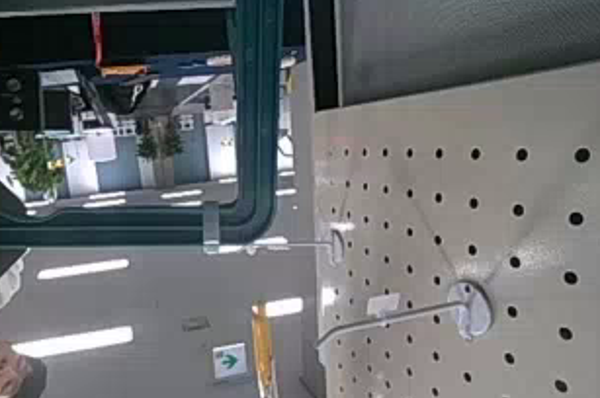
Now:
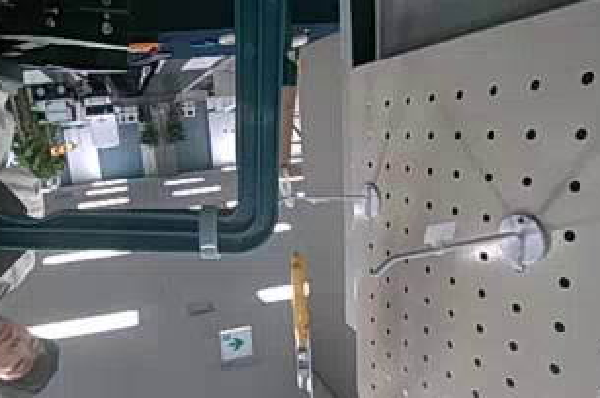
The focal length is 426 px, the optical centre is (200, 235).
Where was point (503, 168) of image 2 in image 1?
[450, 233]
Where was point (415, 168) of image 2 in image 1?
[373, 221]
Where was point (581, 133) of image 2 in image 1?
[518, 209]
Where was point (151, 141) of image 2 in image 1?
[149, 154]
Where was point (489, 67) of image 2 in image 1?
[435, 129]
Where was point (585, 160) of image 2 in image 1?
[522, 237]
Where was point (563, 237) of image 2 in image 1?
[507, 311]
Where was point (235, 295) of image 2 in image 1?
[229, 311]
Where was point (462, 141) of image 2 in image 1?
[413, 200]
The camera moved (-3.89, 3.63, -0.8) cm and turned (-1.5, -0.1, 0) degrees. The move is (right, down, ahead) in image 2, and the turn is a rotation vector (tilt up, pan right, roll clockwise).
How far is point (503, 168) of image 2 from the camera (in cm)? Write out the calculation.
Match in image 1: (450, 233)
Lens distortion: small
Corrected for the turn = (450, 233) rotated by (1.5, 0.1, 0) degrees = (451, 222)
Disparity in y = 222 - 168 = 54 px
Pixels from centre = 222 - 235 = -13 px
Depth = (focal length * move down - pixels from centre * move ahead) / disparity = (426 * 3.63 - (-13) * (-0.8)) / 54 = (1546.38 - 10.4) / 54 = 1535.98 / 54 = 28.4 cm
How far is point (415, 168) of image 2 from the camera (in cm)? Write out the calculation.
Match in image 1: (373, 221)
Lens distortion: small
Corrected for the turn = (373, 221) rotated by (1.5, 0.1, 0) degrees = (374, 210)
Disparity in y = 210 - 168 = 42 px
Pixels from centre = 210 - 235 = -25 px
Depth = (focal length * move down - pixels from centre * move ahead) / disparity = (426 * 3.63 - (-25) * (-0.8)) / 42 = (1546.38 - 20) / 42 = 1526.38 / 42 = 36.3 cm
